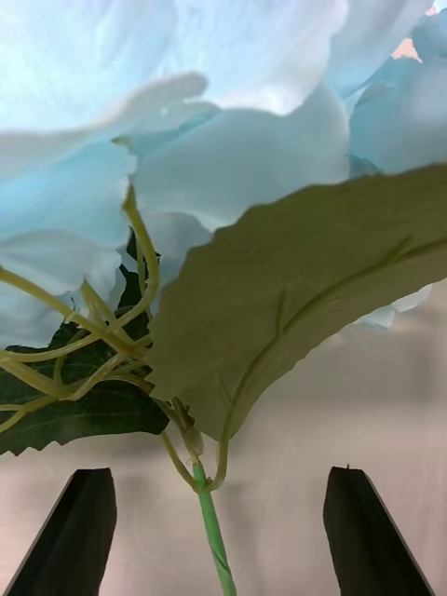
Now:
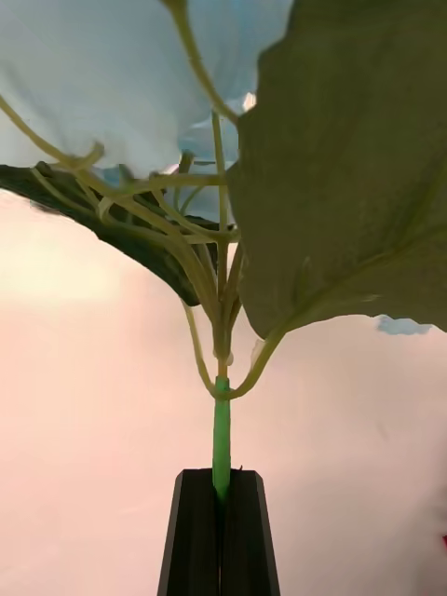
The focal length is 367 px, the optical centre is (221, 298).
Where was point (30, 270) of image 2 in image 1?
out of view
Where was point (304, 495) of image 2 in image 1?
[397, 418]
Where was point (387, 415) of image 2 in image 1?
out of view
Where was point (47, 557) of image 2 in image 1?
out of view
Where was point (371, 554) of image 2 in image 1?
out of view
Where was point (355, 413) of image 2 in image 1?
out of view
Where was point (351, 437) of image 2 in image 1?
out of view
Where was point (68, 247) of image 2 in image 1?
out of view
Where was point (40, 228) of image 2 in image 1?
out of view
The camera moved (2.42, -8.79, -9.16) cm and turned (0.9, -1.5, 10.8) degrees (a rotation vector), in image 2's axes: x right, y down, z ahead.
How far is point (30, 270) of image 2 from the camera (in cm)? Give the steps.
Match in image 1: out of view, so can't triangulate
Depth by eye ≈ 24.3 cm
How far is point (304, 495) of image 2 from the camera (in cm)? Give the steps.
Match in image 1: (397, 418)
Lens distortion: small
Corrected for the turn = (397, 418) rotated by (-0.9, 1.5, -10.8) degrees = (430, 389)
Disparity in x = 430 - 304 = 126 px
Pixels from centre = 430 - 221 = 209 px
Depth = (focal length * move right - pixels from centre * move ahead) / disparity = (367 * 2.42 - 209 * (-9.16)) / 126 = (888.14 - (-1914.44)) / 126 = 2802.58 / 126 = 22.2 cm
